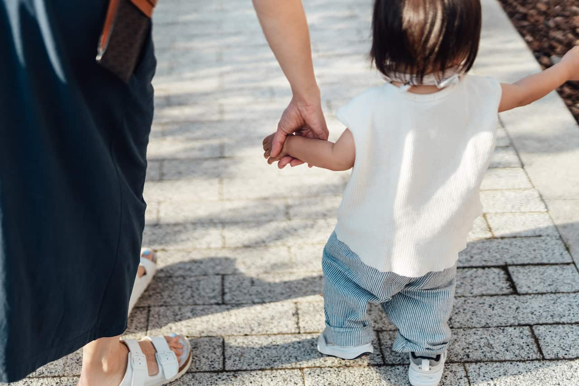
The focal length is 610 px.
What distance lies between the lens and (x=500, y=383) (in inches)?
83.4

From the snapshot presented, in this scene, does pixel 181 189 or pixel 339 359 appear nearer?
pixel 339 359

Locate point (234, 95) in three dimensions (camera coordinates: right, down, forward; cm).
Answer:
(-35, -62, 389)

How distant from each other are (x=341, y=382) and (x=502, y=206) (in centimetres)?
125

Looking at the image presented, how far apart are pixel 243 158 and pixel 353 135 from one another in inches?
66.8

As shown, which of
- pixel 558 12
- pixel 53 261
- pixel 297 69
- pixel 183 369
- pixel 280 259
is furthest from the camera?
pixel 558 12

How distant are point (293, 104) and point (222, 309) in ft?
3.16

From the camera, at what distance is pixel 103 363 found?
1974 millimetres

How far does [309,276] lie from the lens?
8.50 ft

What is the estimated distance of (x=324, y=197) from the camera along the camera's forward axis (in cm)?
304

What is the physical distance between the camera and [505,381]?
2125mm

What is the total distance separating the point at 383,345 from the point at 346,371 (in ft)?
0.61

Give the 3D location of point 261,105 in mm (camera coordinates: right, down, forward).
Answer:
(-174, -541, 3775)

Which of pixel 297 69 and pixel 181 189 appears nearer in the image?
pixel 297 69

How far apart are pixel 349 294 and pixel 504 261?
0.90 m

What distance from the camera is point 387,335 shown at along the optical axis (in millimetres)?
2318

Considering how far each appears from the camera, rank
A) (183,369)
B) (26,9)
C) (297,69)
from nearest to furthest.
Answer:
(26,9)
(297,69)
(183,369)

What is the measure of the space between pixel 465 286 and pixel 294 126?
1.08 m

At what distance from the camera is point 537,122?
3.38 metres

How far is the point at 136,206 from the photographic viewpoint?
5.58 ft

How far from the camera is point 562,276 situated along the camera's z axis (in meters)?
2.51

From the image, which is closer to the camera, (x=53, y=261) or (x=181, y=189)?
(x=53, y=261)

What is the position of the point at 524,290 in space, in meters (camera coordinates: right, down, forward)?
(0.94, 0.39, 2.46)
